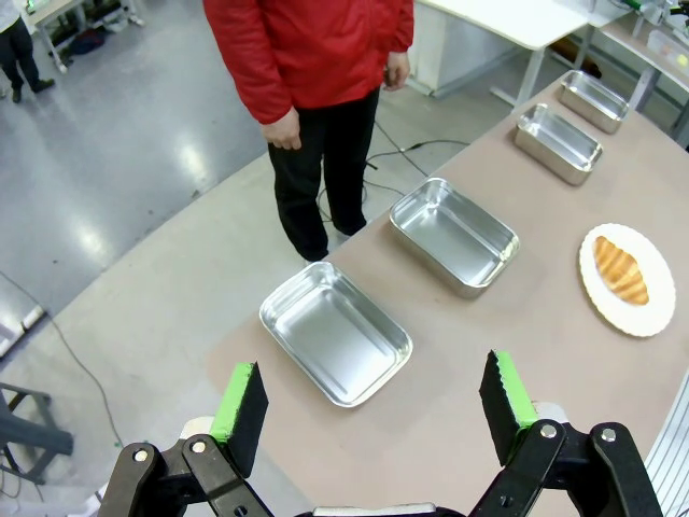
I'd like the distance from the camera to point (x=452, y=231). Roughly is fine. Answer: approximately 62 cm
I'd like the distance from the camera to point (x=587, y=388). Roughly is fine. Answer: approximately 48 cm
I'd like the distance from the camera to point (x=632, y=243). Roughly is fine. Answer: approximately 59 cm
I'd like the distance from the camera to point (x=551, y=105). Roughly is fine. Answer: approximately 80 cm
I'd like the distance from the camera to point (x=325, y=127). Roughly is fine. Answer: approximately 98 cm
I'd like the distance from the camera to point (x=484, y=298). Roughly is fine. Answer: approximately 56 cm
